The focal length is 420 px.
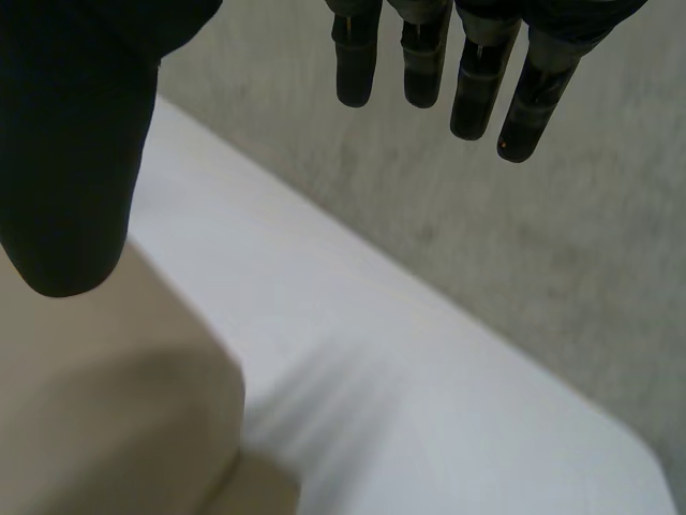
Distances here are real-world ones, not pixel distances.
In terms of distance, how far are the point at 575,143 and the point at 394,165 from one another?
24.9 centimetres

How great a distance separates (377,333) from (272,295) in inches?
5.68

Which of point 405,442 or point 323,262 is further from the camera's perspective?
point 323,262

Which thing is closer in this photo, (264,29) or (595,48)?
(595,48)

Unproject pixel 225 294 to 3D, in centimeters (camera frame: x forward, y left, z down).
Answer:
(49.6, 13.3, 4.7)

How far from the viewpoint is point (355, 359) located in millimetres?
502

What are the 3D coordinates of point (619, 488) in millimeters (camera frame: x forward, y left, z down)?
(504, -337, 283)

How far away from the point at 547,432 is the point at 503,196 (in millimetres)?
318

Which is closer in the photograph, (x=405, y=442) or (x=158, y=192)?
(x=405, y=442)

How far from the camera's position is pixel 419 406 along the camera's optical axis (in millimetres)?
488

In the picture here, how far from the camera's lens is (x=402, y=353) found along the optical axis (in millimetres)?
541

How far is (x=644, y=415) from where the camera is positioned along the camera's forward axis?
0.584 metres

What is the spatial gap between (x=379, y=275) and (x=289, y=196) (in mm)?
206

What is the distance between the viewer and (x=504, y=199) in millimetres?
602

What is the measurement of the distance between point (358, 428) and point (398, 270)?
0.296m

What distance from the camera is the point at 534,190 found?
1.909 feet

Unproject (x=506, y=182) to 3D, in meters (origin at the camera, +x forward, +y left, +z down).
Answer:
(0.595, -0.236, -0.100)

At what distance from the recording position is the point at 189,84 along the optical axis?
2.632 ft

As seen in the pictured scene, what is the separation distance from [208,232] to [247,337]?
171 mm

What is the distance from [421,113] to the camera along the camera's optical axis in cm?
62.3

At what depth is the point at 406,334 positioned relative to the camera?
57.0cm
